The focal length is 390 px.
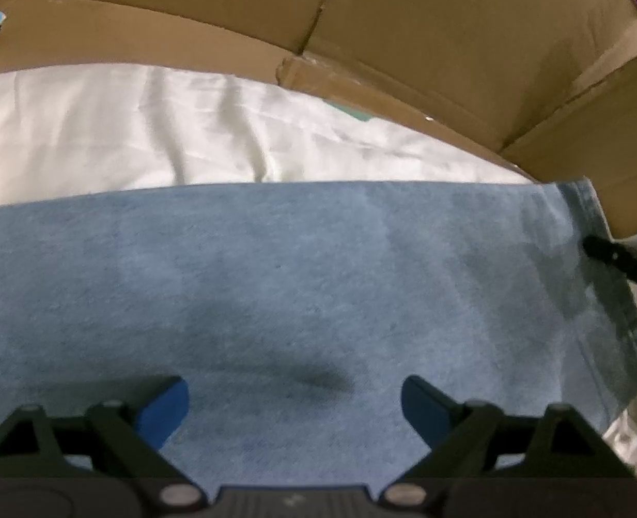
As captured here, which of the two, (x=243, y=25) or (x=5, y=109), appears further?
(x=243, y=25)

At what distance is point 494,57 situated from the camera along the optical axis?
25.6 centimetres

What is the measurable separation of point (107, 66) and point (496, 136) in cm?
32.3

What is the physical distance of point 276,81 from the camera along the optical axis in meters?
0.273

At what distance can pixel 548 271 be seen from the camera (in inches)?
10.87

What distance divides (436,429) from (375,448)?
0.084m

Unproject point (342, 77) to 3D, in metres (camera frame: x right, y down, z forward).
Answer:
(0.021, -0.150, 0.299)

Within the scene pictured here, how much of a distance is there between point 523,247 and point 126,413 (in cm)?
28.4

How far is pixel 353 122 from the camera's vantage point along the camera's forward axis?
10.20 inches

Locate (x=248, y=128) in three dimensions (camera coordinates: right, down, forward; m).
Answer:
(-0.041, -0.077, 0.218)

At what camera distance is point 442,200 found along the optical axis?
254mm

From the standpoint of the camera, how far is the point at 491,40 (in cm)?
24.3

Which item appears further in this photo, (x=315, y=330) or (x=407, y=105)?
(x=407, y=105)

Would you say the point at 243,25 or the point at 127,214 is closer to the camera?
the point at 127,214

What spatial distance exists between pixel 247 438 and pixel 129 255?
0.313ft

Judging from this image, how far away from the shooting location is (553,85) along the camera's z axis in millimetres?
255

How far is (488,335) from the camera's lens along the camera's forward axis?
0.767 feet

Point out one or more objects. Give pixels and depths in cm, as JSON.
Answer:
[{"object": "white sheet", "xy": [117, 130], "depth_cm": 18.6}, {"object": "light blue denim garment", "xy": [246, 300], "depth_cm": 17.8}]
